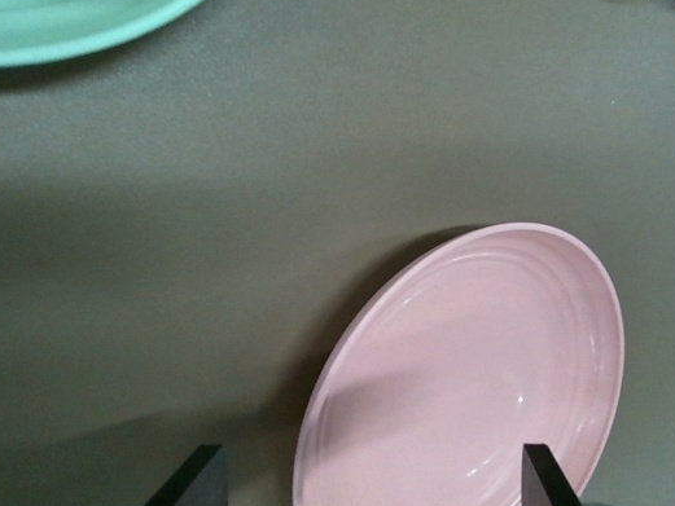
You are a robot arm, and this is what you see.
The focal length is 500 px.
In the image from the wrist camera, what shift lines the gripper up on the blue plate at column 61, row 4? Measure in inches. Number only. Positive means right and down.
(-3.1, -5.2)

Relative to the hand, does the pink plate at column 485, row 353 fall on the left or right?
right

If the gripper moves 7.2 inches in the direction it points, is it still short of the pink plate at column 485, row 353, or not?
No.

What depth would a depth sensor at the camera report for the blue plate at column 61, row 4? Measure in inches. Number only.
5.0

